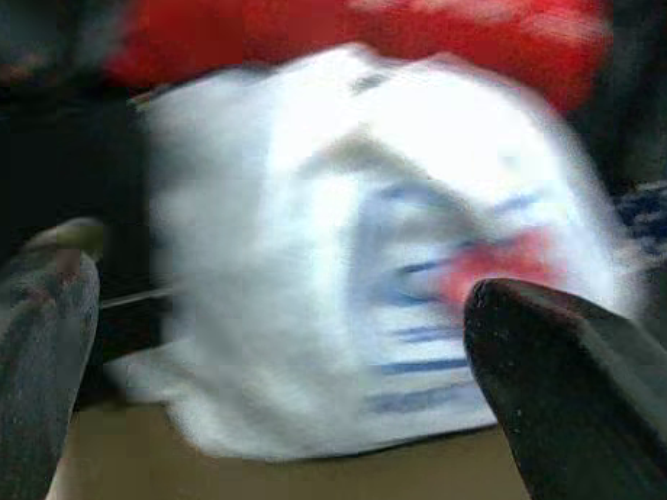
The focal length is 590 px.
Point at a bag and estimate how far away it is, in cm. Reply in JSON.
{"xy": [337, 192], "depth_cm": 31.0}
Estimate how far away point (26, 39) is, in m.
0.202
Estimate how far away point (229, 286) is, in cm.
32.0
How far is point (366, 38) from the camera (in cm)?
38.3
